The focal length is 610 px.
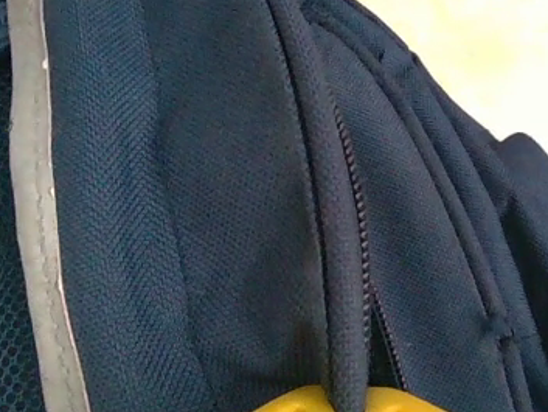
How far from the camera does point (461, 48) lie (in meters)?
0.240

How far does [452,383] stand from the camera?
0.132m

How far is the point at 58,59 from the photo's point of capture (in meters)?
0.130

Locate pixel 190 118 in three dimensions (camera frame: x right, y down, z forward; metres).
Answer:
(-0.017, -0.018, 0.127)

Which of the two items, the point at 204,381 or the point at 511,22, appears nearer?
the point at 204,381

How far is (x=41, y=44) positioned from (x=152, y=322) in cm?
6.2

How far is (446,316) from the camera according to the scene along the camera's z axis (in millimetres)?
135

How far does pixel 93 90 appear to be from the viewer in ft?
0.425

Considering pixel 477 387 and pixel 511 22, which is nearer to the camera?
pixel 477 387

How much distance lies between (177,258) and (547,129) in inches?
6.92

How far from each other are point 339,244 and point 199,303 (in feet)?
0.125

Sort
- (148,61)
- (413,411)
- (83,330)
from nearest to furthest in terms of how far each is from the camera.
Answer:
(413,411) < (83,330) < (148,61)

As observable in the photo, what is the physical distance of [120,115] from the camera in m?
0.130

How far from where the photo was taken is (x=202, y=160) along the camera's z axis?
12.4 cm

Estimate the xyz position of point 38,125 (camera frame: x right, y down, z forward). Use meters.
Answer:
(-0.046, -0.016, 0.124)

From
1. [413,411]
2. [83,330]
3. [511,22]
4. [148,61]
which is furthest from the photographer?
[511,22]

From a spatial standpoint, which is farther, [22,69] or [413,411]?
[22,69]

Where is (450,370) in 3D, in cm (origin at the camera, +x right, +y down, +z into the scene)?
(3.9, 3.7, 13.3)

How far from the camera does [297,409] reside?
0.275ft

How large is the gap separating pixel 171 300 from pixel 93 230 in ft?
0.064

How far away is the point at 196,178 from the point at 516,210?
0.102m

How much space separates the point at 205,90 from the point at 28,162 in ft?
0.119

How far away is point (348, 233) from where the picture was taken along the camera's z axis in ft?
0.309
